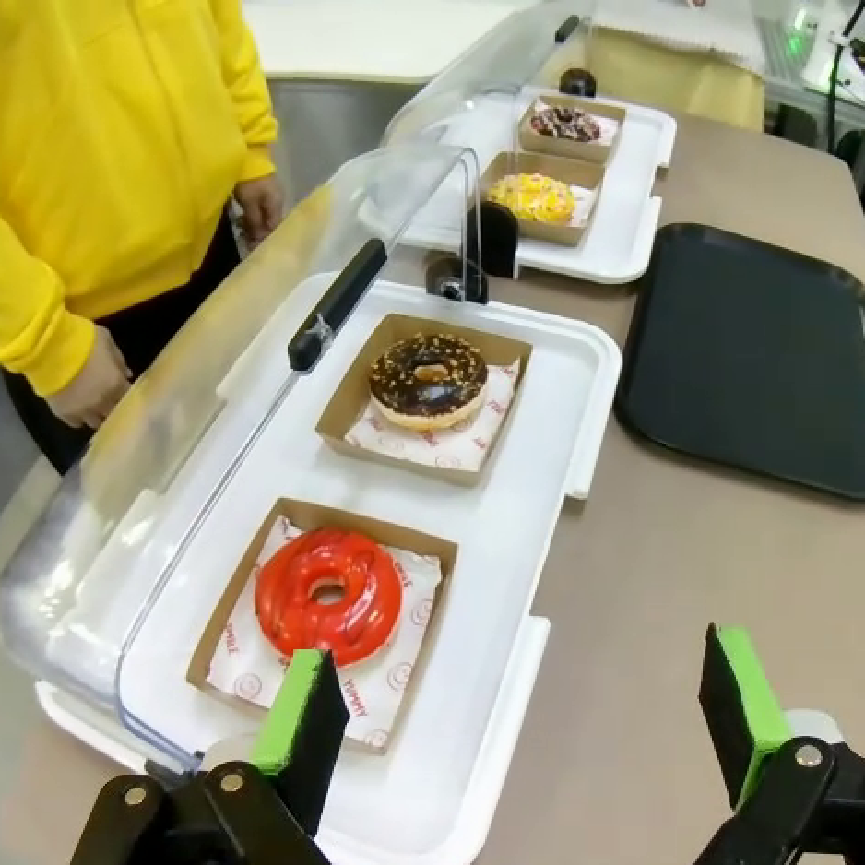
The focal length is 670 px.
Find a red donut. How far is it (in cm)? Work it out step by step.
Pixel: (353, 626)
Edge pixels: (259, 579), (399, 611)
Apparent size = √((399 − 259)² + (611 − 579)²) = 144 px
Actual size ≈ 9.1 cm
Depth = focal length × actual size / apparent size = 670 × 9.1 / 144 = 42.3 cm
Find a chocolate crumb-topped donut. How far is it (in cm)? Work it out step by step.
Pixel: (426, 382)
Edge pixels: (369, 382), (485, 382)
Apparent size = 485 − 369 = 116 px
Actual size ≈ 9.0 cm
Depth = focal length × actual size / apparent size = 670 × 9.0 / 116 = 52.0 cm
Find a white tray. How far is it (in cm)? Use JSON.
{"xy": [611, 253], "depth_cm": 67.3}
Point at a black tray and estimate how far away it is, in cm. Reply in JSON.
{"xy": [755, 369], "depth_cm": 57.8}
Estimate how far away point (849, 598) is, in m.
0.433
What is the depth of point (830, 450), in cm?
52.0
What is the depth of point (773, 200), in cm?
78.3
